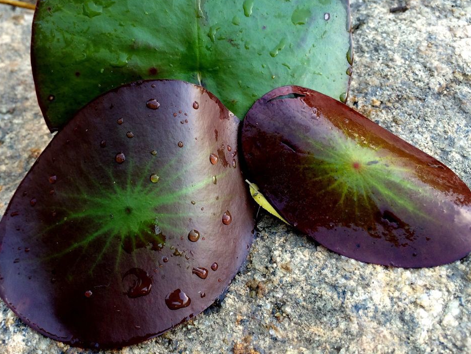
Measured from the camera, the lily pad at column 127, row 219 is 27.3 centimetres away.
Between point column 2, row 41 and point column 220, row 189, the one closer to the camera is point column 220, row 189.
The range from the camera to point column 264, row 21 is 30.2 centimetres.
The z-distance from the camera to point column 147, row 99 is 27.6 centimetres.
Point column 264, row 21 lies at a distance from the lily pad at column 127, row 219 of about 9.3 centimetres.
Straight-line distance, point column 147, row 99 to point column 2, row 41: 15.8 centimetres.
